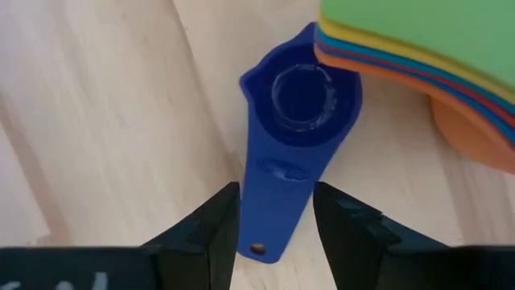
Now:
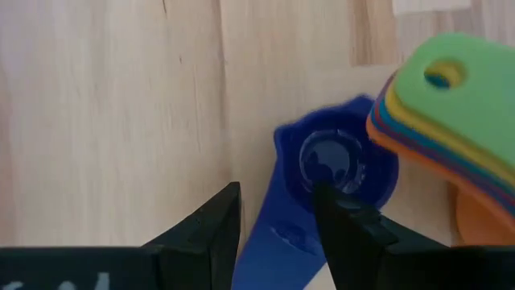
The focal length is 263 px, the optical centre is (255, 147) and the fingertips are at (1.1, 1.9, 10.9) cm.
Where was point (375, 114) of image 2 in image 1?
[317, 39]
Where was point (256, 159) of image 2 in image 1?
[236, 111]
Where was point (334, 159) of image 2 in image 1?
[304, 92]
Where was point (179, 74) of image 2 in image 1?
[148, 54]
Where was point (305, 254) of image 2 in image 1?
[295, 182]
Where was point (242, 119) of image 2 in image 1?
[215, 78]
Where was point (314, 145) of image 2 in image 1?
[282, 84]
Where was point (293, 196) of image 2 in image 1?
[273, 137]
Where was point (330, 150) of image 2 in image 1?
[298, 84]
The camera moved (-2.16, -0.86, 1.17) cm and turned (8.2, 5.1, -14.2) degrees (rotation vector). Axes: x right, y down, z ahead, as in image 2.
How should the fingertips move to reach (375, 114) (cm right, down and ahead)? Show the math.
Match in image 1: (317, 39)
Lens distortion: small
With the camera's turn undone = (317, 39) rotated by (-8.2, -5.1, 14.2) degrees = (309, 96)
Shift in x = 309 - 375 = -66 px
Pixels from centre = 309 - 255 = 54 px
Depth = (focal length × move right - pixels from centre × move ahead) / shift = (263 × (-2.16) - 54 × 1.17) / (-66) = (-568.08 - 63.18) / (-66) = -631.26 / (-66) = 9.6 cm
Right of the camera = (x - centre x) × depth / focal length = (375 - 255) × 9.6 / 263 = 4.4 cm
Down from the camera = (y - centre y) × depth / focal length = (114 - 147) × 9.6 / 263 = -1.2 cm
Offset = (right, down, depth) - fingertips = (4.4, -1.2, 9.6) - (1.1, 1.9, 10.9) = (3.3, -3.1, -1.3) cm
Would the fingertips close on that exact spot? no
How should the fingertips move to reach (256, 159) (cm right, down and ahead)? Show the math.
Match in image 1: (236, 111)
Lens distortion: small
With the camera's turn undone = (236, 111) rotated by (-8.2, -5.1, 14.2) degrees = (218, 142)
Shift in x = 218 - 256 = -38 px
Pixels from centre = 218 - 255 = -37 px
Depth = (focal length × move right - pixels from centre × move ahead) / shift = (263 × (-2.16) - (-37) × 1.17) / (-38) = (-568.08 - (-43.29)) / (-38) = -524.79 / (-38) = 13.8 cm
Right of the camera = (x - centre x) × depth / focal length = (256 - 255) × 13.8 / 263 = 0.1 cm
Down from the camera = (y - centre y) × depth / focal length = (159 - 147) × 13.8 / 263 = 0.6 cm
Offset = (right, down, depth) - fingertips = (0.1, 0.6, 13.8) - (1.1, 1.9, 10.9) = (-1.0, -1.3, 2.9) cm
Would the fingertips close on that exact spot? no
